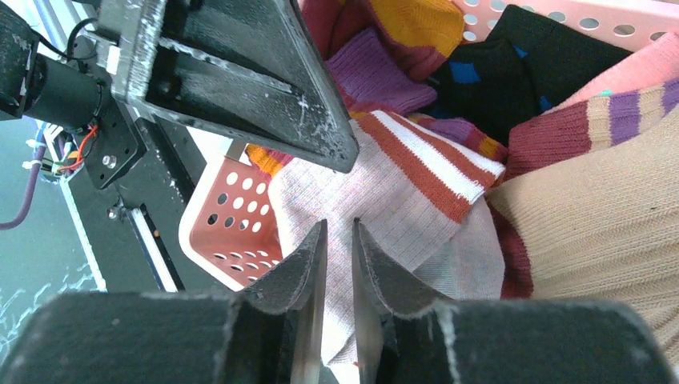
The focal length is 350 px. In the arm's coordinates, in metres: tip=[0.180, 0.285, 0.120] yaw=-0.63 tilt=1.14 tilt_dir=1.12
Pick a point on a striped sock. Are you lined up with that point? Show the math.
Striped sock: pixel (604, 120)
Going straight down, the gripper lands at: (345, 232)
Error right in the image: about 0.121 m
Error up in the image: about 0.057 m
Image right, in the arm's axes = (cos(yaw), sin(yaw)) = (cos(-0.63), sin(-0.63)) = (0.808, -0.589)
Image up, in the arm's axes = (-sin(yaw), cos(yaw)) = (0.589, 0.808)
Move = error right * image right + error up * image up = 0.121 * (0.808, -0.589) + 0.057 * (0.589, 0.808) = (0.131, -0.025) m
Goal = tip + move = (0.180, 0.285) + (0.131, -0.025) = (0.311, 0.260) m
Length of the move = sqrt(0.131^2 + (-0.025)^2) = 0.133 m
Lined up (within 0.02 m)? 0.133 >= 0.02, so no
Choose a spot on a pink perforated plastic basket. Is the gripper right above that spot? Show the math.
Pink perforated plastic basket: pixel (227, 226)
Going straight down, the gripper lands at: (345, 232)
Error right in the image: about -0.102 m
Error up in the image: about 0.013 m
Image right, in the arm's axes = (cos(yaw), sin(yaw)) = (cos(-0.63), sin(-0.63)) = (0.808, -0.589)
Image up, in the arm's axes = (-sin(yaw), cos(yaw)) = (0.589, 0.808)
Move = error right * image right + error up * image up = -0.102 * (0.808, -0.589) + 0.013 * (0.589, 0.808) = (-0.075, 0.071) m
Goal = tip + move = (0.180, 0.285) + (-0.075, 0.071) = (0.105, 0.356) m
Length of the move = sqrt((-0.075)^2 + 0.071^2) = 0.103 m
Lined up (within 0.02 m)? 0.103 >= 0.02, so no
